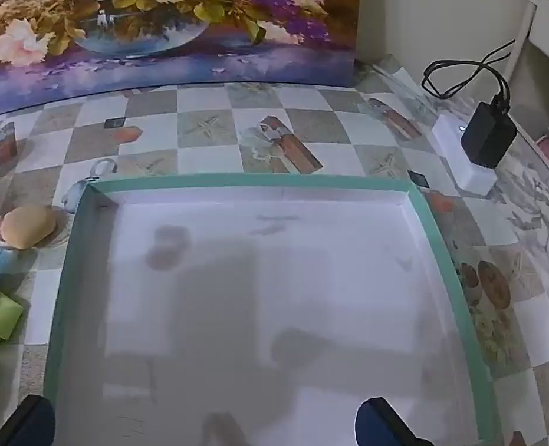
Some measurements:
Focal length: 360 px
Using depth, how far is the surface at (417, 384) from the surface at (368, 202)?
166 mm.

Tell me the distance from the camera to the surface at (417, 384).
228 mm.

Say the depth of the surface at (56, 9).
338 mm.

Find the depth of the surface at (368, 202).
330 mm.

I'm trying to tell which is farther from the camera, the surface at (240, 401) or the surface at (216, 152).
The surface at (216, 152).

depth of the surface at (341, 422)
205 mm.

